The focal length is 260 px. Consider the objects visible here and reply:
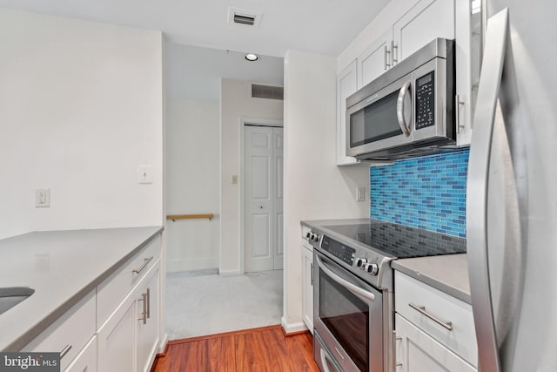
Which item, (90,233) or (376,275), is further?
(90,233)

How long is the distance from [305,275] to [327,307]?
1.51ft

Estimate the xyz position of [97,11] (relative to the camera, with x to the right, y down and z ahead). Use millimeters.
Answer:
(-1149, -1107, 1640)

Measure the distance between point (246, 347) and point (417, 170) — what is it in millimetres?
1751

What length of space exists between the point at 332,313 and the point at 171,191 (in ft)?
9.59

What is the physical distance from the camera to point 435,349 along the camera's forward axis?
854 mm

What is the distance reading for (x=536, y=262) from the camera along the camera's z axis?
0.42 m

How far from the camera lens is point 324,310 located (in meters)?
1.64

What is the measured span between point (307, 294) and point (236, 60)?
2387 millimetres

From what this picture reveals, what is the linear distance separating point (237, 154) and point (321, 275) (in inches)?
85.2

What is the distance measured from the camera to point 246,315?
235cm

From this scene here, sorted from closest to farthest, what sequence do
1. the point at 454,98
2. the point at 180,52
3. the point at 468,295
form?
the point at 468,295 < the point at 454,98 < the point at 180,52

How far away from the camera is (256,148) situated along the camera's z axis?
351cm

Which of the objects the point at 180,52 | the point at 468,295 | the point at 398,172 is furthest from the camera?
the point at 180,52

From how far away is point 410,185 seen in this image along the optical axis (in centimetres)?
182

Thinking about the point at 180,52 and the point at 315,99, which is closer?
the point at 315,99

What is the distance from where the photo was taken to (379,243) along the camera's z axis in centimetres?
130

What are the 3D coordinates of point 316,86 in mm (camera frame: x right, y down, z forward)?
(312, -819, 2127)

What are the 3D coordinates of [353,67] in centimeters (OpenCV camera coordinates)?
(56, -87, 190)

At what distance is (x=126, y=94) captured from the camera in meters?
1.79

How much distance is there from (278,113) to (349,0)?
2051 millimetres

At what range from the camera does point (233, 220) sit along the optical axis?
341 centimetres

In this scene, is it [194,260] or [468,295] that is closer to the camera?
[468,295]
